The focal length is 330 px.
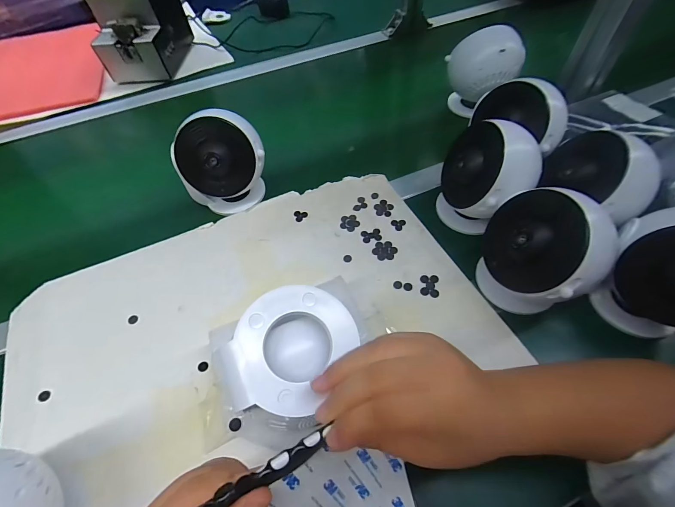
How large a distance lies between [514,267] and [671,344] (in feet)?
1.02

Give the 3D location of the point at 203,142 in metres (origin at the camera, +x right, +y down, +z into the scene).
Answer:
(-0.164, -0.136, 0.405)

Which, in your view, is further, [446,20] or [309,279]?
[446,20]

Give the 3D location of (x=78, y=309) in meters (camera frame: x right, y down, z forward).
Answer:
(-0.295, 0.064, 0.377)

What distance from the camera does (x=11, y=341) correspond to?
0.37 meters

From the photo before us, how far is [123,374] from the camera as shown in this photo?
34.8 centimetres

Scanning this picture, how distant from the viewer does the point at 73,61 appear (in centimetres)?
76.1

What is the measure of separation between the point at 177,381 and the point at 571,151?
1.627 ft

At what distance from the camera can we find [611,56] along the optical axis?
42.0cm

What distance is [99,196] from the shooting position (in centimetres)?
107.7

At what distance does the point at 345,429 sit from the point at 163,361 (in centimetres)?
26.7

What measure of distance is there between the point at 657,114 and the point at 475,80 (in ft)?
0.77

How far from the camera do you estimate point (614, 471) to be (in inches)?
8.97

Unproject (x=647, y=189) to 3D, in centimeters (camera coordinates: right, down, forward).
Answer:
(30.8, -6.3, 32.9)

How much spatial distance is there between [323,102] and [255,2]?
1.301 feet

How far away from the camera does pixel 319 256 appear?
1.363 feet

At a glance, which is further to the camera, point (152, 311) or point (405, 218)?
point (405, 218)

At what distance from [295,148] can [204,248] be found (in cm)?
102.2

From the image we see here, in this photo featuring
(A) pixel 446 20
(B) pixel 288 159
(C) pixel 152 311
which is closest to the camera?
(C) pixel 152 311

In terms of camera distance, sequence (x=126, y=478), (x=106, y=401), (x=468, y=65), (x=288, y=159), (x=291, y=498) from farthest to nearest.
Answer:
1. (x=288, y=159)
2. (x=468, y=65)
3. (x=106, y=401)
4. (x=126, y=478)
5. (x=291, y=498)

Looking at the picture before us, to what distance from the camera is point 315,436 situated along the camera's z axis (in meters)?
0.18

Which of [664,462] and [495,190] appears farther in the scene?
[495,190]

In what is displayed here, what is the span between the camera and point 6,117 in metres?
0.62
